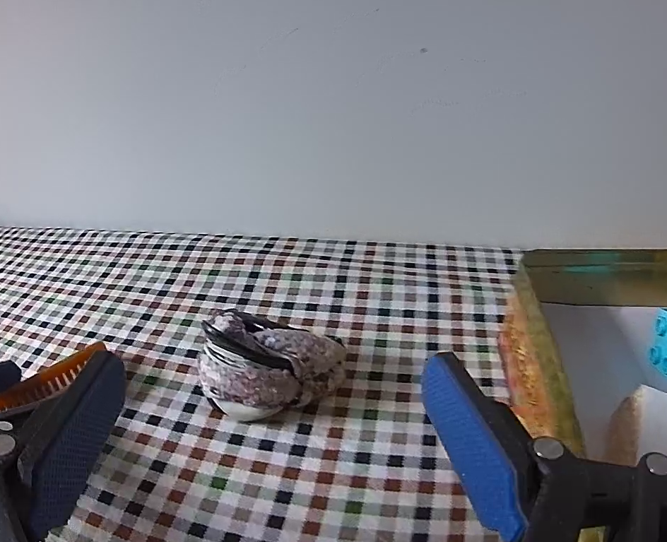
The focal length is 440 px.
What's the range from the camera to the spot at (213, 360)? In this image, the depth of the spot at (213, 360) is roughly 179 mm.
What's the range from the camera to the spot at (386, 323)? In this image, the depth of the spot at (386, 323) is roughly 238 mm.
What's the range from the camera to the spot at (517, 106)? In this image, the depth of the spot at (517, 106) is roughly 237 mm.
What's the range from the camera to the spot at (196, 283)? In this image, the depth of the spot at (196, 283) is roughly 273 mm.
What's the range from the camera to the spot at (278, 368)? In this image, the depth of the spot at (278, 368) is roughly 176 mm.
